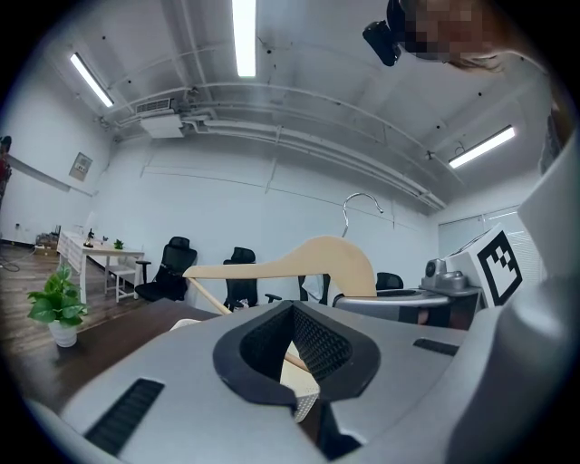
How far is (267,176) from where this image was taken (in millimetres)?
2127

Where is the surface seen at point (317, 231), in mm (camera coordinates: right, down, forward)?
(430, -36, 2081)

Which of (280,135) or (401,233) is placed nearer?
(280,135)

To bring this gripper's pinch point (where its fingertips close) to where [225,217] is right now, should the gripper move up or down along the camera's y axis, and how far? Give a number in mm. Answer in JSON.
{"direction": "up", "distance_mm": 294}

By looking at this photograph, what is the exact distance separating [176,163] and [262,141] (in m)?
1.664

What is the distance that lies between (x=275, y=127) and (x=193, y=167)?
5.164ft

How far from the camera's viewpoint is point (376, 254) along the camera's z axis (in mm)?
2144

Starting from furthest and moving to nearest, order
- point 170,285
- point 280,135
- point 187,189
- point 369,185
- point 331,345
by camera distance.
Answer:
1. point 369,185
2. point 187,189
3. point 280,135
4. point 170,285
5. point 331,345

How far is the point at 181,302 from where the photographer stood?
163.6 centimetres

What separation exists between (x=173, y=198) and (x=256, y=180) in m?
1.458

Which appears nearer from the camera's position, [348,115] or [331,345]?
[331,345]

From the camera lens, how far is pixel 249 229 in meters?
1.961

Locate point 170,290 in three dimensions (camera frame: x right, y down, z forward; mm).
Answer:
(-1467, 700, 1302)

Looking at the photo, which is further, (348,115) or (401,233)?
(401,233)

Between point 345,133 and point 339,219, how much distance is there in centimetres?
160.3

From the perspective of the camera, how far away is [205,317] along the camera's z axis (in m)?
0.578

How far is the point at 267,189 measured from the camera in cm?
208.8

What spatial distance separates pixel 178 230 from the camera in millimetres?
1798

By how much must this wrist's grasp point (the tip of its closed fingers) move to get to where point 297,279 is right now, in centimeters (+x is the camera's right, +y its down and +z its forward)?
(10.7, 61.2, 181.3)

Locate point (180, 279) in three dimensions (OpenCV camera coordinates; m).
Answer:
(-1.351, 0.568, 1.388)

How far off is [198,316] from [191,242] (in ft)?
5.355

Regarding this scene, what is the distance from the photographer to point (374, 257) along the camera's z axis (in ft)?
6.983

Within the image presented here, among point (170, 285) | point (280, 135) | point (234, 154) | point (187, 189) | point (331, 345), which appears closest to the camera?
point (331, 345)

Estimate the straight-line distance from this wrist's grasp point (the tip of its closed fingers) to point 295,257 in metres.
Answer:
0.047

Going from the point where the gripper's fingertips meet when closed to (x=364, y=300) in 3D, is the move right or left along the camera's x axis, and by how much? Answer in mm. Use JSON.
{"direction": "right", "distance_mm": 67}

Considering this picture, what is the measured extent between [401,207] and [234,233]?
333.0 cm

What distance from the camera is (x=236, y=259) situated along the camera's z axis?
5.506ft
